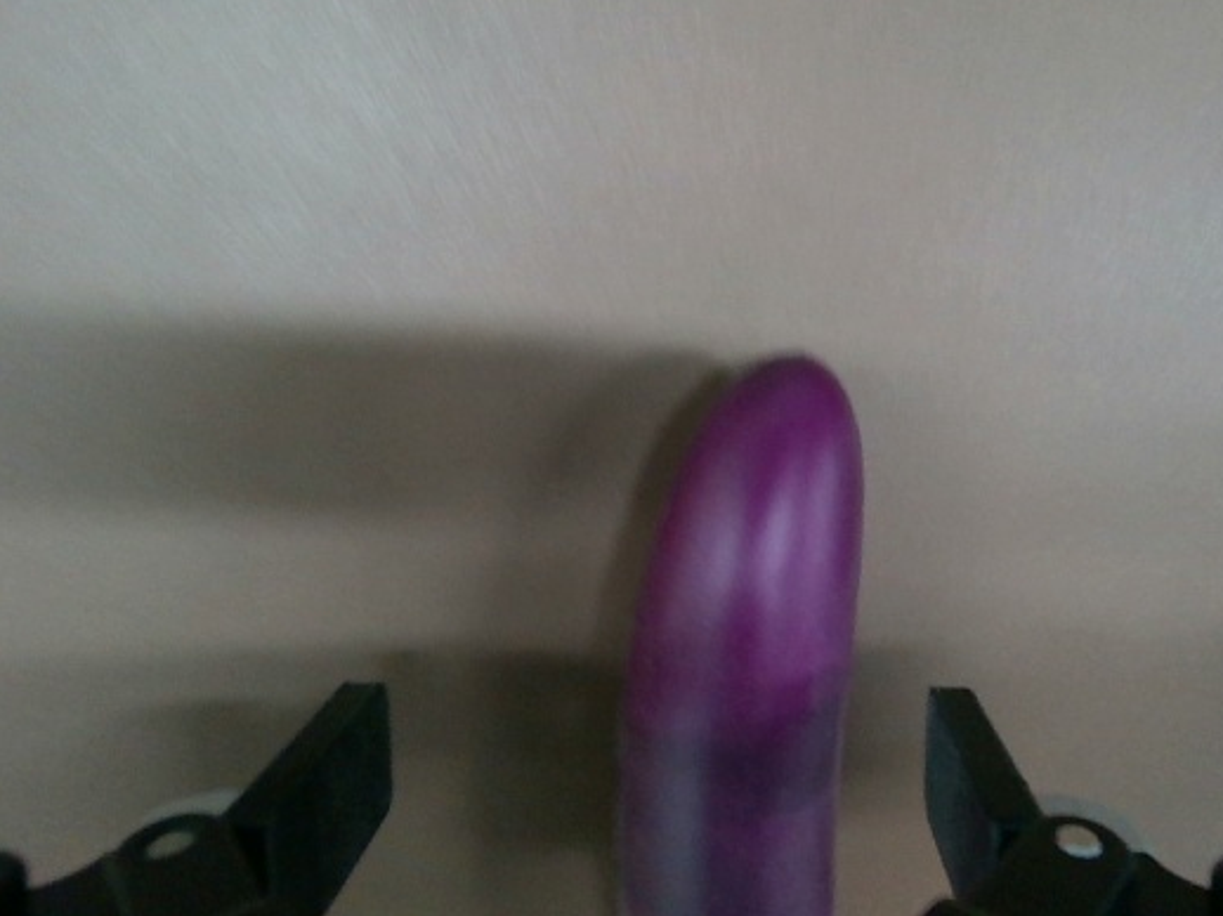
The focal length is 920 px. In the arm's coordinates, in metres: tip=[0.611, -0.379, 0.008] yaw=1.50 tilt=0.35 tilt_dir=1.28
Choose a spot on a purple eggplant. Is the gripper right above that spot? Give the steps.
Purple eggplant: at (740, 669)
Spot straight below the gripper: (660, 707)
Error right in the image ≈ 0.009 m
Error up in the image ≈ 0.014 m
Image right, in the arm's axes = (cos(yaw), sin(yaw)) = (cos(1.50), sin(1.50)) = (0.071, 0.997)
Image up, in the arm's axes = (-sin(yaw), cos(yaw)) = (-0.997, 0.071)
Move = error right · image right + error up · image up = 0.009 · (0.071, 0.997) + 0.014 · (-0.997, 0.071) = (-0.013, 0.010) m
Target = tip + move = (0.611, -0.379) + (-0.013, 0.010) = (0.598, -0.369) m
Distance to move = √((-0.013)² + 0.010²) = 0.016 m
Lined up (within 0.02 m)? 0.016 < 0.02, so yes
